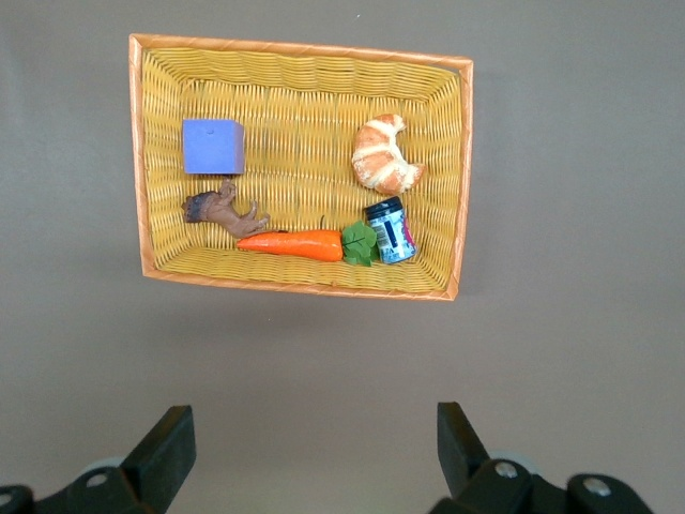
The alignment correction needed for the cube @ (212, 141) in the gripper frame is 6 in to the left and 6 in up.
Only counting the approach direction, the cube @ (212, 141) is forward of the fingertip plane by 14 in.
